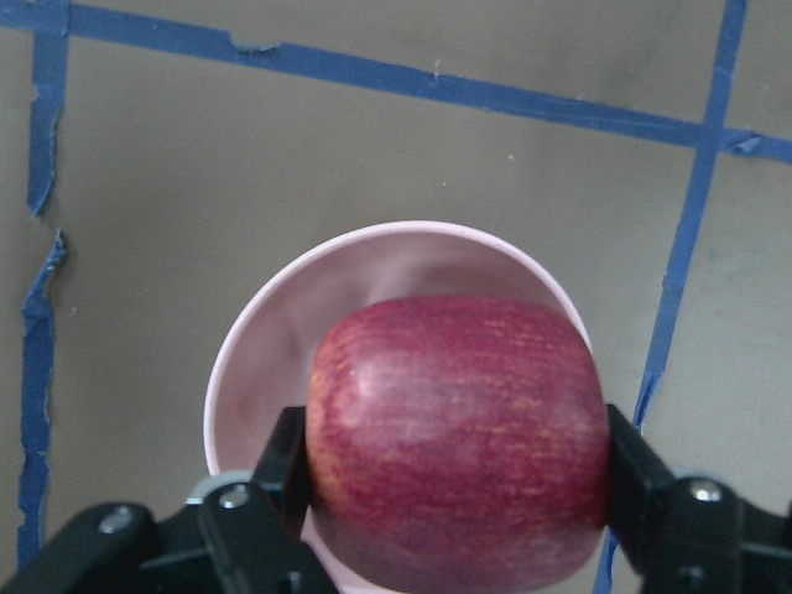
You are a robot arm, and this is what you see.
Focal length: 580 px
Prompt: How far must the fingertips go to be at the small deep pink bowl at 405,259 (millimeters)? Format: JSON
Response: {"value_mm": 61}

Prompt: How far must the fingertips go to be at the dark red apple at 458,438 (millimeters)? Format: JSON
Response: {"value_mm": 35}

